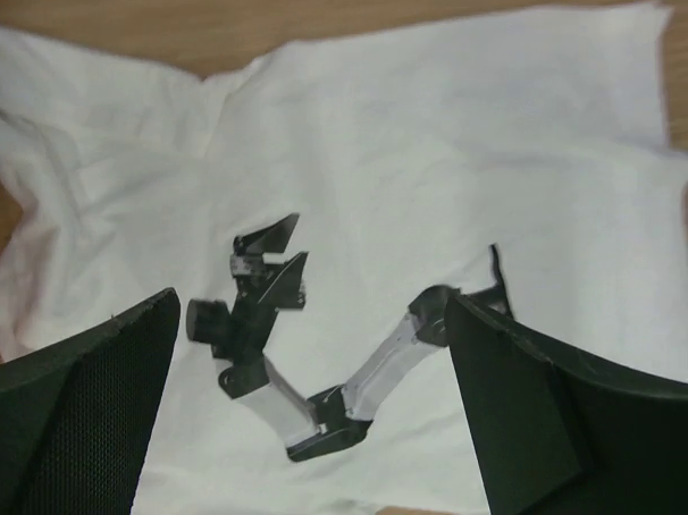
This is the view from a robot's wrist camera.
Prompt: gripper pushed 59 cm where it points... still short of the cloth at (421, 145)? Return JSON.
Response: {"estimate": false}

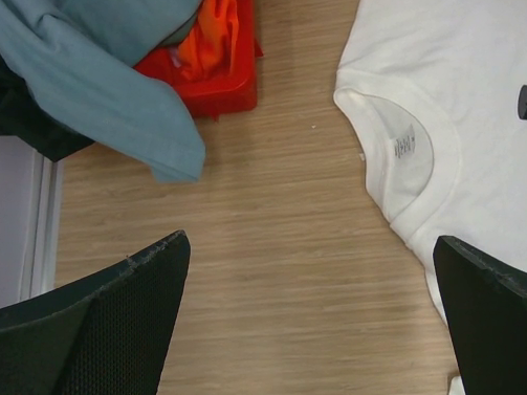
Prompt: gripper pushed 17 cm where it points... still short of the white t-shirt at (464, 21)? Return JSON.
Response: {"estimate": true}

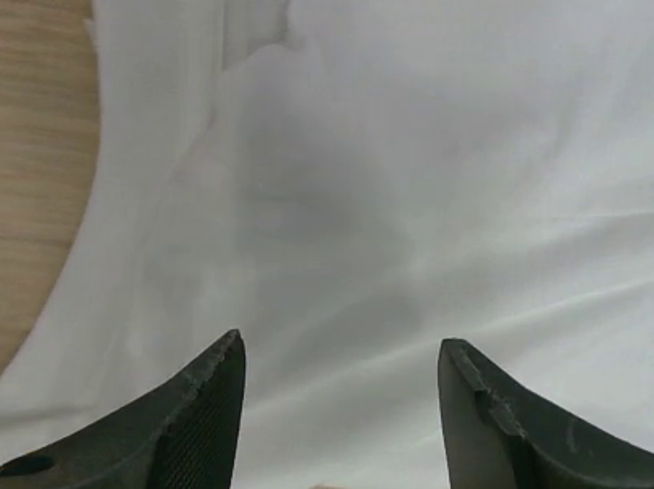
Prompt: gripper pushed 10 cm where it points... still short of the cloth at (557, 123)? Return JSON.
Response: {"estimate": false}

